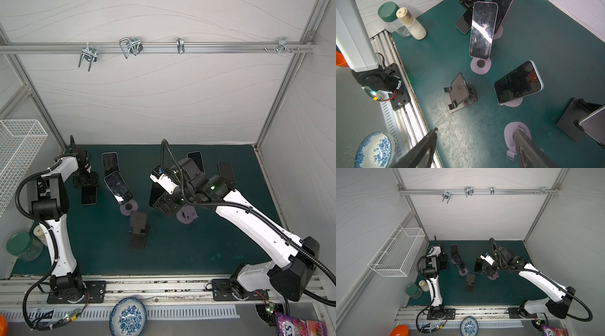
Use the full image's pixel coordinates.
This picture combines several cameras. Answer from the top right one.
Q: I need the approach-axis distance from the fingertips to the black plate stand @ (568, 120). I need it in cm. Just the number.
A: 14.6
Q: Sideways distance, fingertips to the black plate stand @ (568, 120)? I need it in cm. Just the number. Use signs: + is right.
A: 29.5
